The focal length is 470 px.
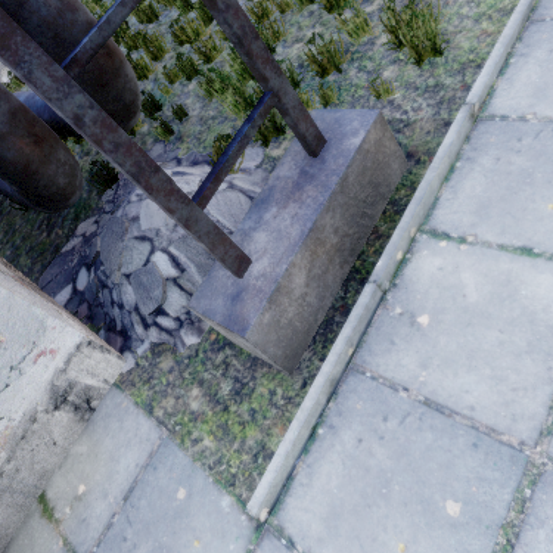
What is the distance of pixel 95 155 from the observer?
21.7 ft

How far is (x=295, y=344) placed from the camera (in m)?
3.14

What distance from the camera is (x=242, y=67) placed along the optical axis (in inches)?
207

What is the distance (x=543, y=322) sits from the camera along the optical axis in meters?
2.68

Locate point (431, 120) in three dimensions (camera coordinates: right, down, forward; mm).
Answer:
(1172, -1225, 3724)

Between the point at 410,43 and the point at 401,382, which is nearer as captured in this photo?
the point at 401,382

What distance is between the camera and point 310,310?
316 cm

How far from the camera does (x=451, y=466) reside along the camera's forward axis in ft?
8.41

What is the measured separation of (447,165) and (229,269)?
1683 mm

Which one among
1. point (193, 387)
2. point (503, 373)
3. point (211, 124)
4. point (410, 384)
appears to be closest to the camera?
point (503, 373)

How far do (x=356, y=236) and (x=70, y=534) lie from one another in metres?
2.91

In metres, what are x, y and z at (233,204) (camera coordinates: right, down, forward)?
(-0.40, -0.66, 4.17)

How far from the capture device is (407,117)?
386 cm

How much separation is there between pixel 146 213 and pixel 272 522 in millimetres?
2541

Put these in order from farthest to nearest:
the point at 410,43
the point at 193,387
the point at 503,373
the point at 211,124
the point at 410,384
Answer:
the point at 211,124
the point at 410,43
the point at 193,387
the point at 410,384
the point at 503,373

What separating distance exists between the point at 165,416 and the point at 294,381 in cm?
105

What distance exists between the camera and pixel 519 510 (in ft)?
7.77

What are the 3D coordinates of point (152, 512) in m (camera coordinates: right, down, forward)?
(-0.83, 1.52, 3.21)

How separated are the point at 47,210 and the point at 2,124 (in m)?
1.05

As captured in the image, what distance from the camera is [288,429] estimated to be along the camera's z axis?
2.89 metres

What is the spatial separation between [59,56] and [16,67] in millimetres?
1988

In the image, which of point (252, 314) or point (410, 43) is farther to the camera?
point (410, 43)

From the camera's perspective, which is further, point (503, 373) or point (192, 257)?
point (192, 257)
